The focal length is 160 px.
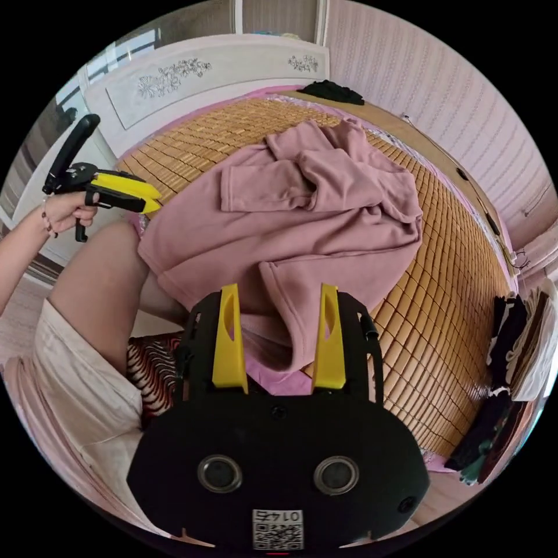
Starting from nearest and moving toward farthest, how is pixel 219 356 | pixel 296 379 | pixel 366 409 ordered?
pixel 366 409, pixel 219 356, pixel 296 379

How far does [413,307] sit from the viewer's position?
0.758ft

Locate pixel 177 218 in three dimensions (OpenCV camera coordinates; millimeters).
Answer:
(-179, -113, 235)

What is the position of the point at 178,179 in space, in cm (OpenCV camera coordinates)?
(-23.6, -24.0, 28.6)

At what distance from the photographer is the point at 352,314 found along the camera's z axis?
0.287ft

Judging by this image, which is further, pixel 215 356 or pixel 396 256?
pixel 396 256

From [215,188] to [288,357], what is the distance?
0.990ft

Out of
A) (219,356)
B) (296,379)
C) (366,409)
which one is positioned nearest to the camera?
(366,409)

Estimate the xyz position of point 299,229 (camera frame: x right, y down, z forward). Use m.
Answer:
(0.025, -0.078, 0.225)

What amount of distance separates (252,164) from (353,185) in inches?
8.07

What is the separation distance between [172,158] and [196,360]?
54.1cm

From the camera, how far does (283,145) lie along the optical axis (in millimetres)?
304

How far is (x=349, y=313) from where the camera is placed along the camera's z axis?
0.289 feet

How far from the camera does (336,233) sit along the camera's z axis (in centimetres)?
23.4

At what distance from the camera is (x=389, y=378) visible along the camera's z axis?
7.75 inches

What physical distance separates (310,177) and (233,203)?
13.5 centimetres

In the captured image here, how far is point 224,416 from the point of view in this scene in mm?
42

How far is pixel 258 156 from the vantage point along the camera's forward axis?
11.41 inches

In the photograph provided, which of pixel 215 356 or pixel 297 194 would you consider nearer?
pixel 215 356

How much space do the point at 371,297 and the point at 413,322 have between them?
0.108 metres

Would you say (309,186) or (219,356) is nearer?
(219,356)

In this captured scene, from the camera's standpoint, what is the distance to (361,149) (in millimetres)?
319

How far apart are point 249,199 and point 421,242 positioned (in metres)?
0.349
